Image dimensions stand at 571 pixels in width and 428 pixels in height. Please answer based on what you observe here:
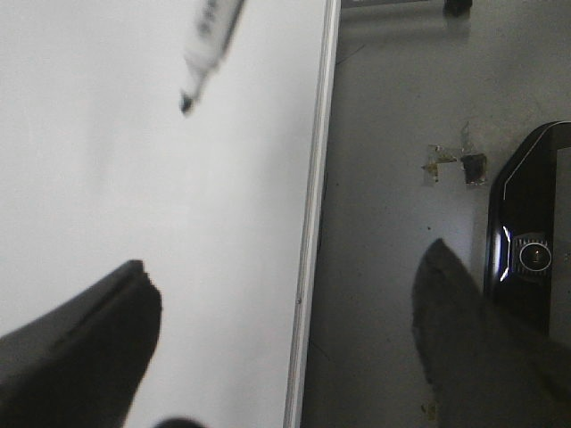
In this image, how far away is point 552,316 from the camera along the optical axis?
0.74 m

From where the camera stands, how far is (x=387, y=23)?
1.15 meters

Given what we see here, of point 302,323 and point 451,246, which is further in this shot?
point 451,246

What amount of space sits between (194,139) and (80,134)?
0.08 m

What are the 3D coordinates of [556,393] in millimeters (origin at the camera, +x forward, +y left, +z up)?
(63, -39, -29)

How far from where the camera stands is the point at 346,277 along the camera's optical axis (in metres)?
1.07

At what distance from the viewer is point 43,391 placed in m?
0.07

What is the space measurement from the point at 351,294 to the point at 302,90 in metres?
0.77

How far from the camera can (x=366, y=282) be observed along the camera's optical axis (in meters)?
1.05

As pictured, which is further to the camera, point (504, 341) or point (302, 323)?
point (302, 323)

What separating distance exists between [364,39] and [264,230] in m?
0.95

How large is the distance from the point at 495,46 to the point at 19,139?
1.08 meters

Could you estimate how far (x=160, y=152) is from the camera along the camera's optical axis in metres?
0.30

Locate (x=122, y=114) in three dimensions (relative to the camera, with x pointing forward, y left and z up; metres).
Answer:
(0.291, 0.108, 0.053)

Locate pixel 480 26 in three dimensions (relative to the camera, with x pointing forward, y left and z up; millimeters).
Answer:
(1073, -472, 409)

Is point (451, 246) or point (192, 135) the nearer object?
point (192, 135)

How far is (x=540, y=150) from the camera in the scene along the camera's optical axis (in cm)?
84.4

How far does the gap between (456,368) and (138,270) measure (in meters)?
0.07

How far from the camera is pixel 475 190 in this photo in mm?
1008

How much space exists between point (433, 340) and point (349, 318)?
3.258ft

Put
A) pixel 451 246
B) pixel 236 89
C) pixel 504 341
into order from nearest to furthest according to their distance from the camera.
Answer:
pixel 504 341
pixel 236 89
pixel 451 246

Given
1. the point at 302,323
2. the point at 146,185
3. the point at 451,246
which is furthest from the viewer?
the point at 451,246

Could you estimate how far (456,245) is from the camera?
3.268 feet
